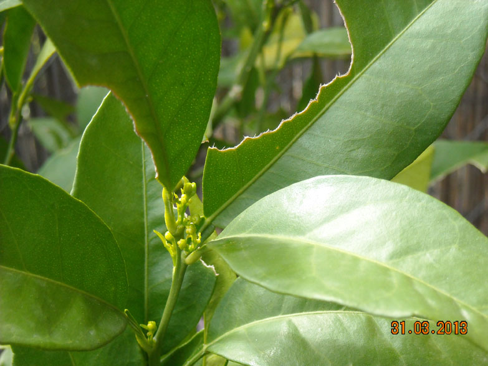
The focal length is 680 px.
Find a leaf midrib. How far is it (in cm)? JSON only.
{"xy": [146, 235], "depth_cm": 21.8}
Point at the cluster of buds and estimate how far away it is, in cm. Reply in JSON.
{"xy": [182, 223], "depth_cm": 19.5}
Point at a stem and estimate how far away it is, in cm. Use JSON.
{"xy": [22, 98], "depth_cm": 28.6}
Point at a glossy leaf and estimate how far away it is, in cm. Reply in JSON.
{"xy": [136, 220], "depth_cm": 21.8}
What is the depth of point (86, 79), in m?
0.17
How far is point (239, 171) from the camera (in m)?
0.20
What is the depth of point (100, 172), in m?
0.21
